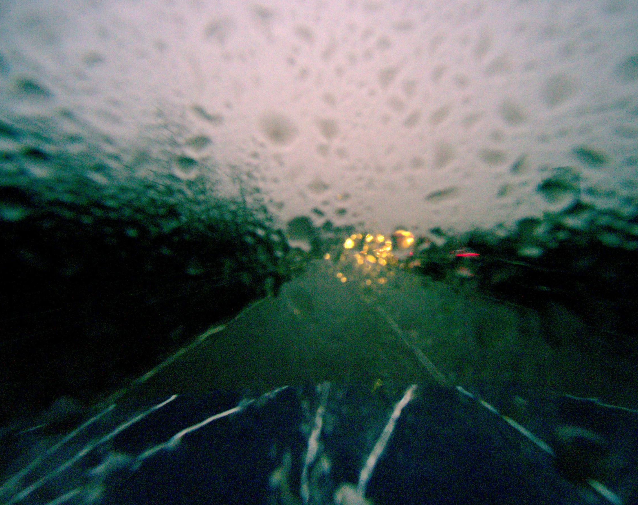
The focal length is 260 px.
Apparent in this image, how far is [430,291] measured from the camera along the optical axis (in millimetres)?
10373

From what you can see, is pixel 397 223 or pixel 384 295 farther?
pixel 384 295

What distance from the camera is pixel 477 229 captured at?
1889 inches

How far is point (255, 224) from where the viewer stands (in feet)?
139

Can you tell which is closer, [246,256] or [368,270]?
[368,270]

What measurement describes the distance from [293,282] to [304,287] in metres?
2.15

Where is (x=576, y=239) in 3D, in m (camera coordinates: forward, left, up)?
(20.66, -21.46, 1.10)

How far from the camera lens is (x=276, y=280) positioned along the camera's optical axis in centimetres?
1604

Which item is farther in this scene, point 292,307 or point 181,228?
point 181,228

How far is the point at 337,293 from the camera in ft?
34.3

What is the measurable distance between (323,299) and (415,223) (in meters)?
6.61

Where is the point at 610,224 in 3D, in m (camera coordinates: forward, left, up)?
(18.67, -22.07, 2.11)

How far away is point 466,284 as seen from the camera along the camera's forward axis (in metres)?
11.3

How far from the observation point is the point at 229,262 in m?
35.3

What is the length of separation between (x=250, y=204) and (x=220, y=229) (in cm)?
640

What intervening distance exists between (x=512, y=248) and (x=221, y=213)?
2364 inches

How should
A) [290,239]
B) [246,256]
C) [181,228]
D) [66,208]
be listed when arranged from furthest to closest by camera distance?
[290,239] → [246,256] → [181,228] → [66,208]

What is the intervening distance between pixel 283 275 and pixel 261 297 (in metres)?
8.86

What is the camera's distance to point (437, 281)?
13324 millimetres

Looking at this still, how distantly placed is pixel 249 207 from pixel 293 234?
32727mm

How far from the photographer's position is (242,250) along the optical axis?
3787cm

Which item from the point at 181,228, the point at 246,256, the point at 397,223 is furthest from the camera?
the point at 246,256

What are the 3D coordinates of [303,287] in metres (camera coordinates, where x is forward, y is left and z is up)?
(12.66, 0.77, -1.71)
